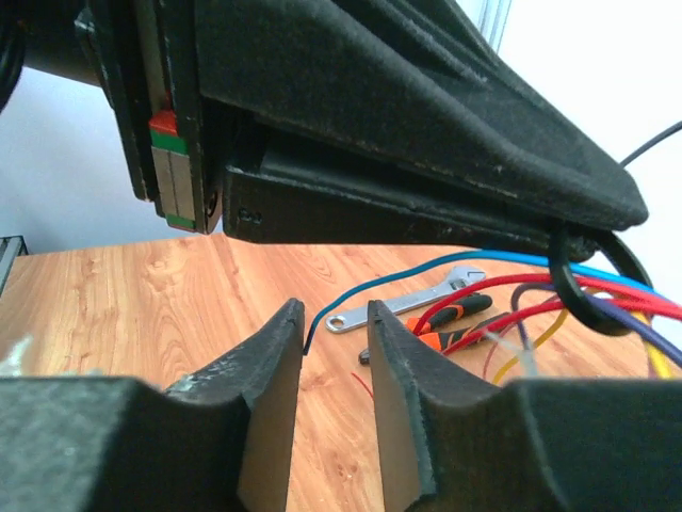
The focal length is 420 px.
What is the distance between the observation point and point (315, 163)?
77mm

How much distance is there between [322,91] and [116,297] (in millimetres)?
494

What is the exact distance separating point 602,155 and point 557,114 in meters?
0.011

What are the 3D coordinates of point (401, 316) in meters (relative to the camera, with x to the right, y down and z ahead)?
(0.075, 0.075, 0.495)

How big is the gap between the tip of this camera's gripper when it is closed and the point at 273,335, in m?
0.045

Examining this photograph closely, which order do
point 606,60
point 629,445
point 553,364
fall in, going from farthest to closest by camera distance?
1. point 606,60
2. point 553,364
3. point 629,445

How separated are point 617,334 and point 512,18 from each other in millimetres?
757

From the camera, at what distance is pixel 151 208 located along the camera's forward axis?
0.605 meters

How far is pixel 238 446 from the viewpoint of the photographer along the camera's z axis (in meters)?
0.054

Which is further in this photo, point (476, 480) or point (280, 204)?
point (280, 204)

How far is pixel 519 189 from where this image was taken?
0.227 ft

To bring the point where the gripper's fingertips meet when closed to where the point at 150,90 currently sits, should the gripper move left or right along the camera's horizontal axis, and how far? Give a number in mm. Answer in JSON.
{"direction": "left", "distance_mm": 26}

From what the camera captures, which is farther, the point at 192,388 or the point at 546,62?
the point at 546,62

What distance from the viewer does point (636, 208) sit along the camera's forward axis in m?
0.071

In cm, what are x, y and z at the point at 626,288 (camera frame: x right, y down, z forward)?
(5.0, 0.6, 7.1)

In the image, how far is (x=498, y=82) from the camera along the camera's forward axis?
81 mm

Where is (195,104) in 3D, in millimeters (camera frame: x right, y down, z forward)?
(-23, -24, 67)

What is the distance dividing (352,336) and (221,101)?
1.333 ft

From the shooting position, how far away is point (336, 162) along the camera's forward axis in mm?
78

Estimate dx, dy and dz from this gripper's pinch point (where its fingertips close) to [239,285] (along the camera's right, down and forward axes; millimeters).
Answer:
(-117, 20, 371)

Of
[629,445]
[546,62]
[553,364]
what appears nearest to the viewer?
[629,445]

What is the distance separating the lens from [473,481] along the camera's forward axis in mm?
42

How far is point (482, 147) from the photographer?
0.215ft

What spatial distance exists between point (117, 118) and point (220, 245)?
543 millimetres

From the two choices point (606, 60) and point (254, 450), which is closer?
point (254, 450)

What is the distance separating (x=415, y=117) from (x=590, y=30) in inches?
25.83

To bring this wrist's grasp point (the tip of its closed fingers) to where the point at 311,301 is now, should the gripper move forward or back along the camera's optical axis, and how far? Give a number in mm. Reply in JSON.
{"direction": "forward", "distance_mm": 356}
